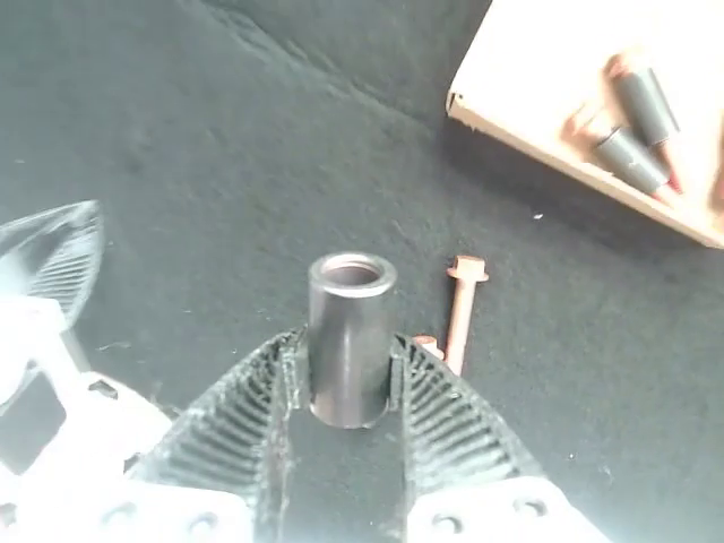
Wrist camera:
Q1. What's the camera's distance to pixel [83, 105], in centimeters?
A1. About 29.8 centimeters

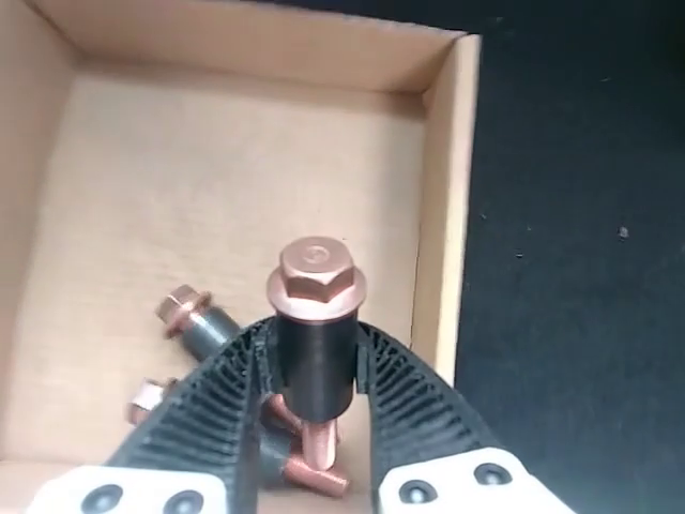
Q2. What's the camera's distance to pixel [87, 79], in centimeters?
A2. About 19.0 centimeters

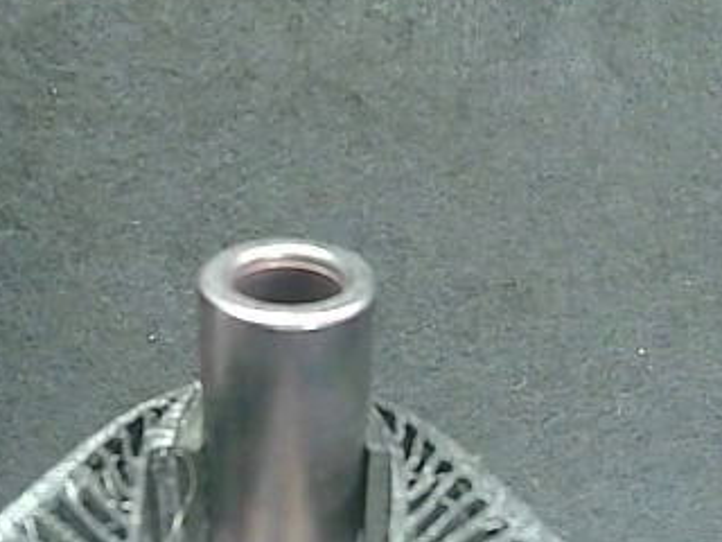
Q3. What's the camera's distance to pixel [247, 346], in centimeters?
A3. About 10.8 centimeters

